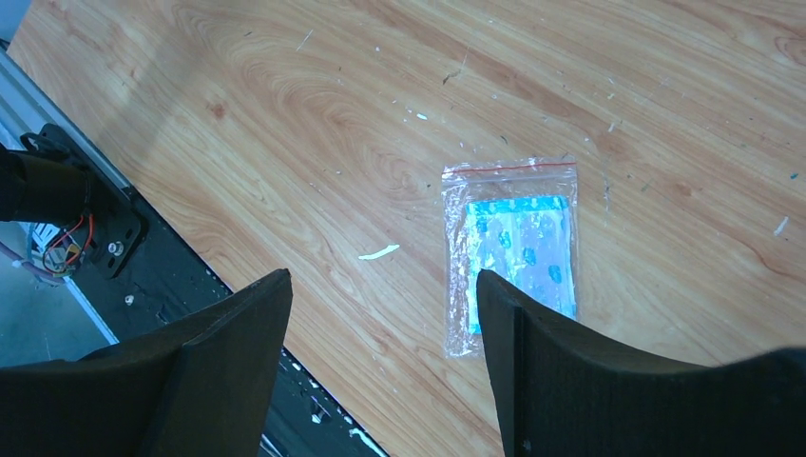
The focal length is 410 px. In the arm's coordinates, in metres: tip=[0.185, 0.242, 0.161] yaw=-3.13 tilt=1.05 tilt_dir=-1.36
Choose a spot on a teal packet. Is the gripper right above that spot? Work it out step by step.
Teal packet: pixel (508, 199)
Spot straight below the gripper: (460, 283)
Error right in the picture: about 0.035 m
Error up in the picture: about 0.056 m
Picture right, in the arm's axes = (cos(yaw), sin(yaw)) = (cos(-3.13), sin(-3.13)) = (-1.000, -0.012)
Picture up, in the arm's axes = (-sin(yaw), cos(yaw)) = (0.012, -1.000)
Move = error right * picture right + error up * picture up = 0.035 * (-1.000, -0.012) + 0.056 * (0.012, -1.000) = (-0.034, -0.056) m
New position = tip + move = (0.185, 0.242) + (-0.034, -0.056) = (0.151, 0.186) m
Distance to move = sqrt((-0.034)^2 + (-0.056)^2) = 0.066 m
Lined up (within 0.02 m)? 0.066 >= 0.02, so no
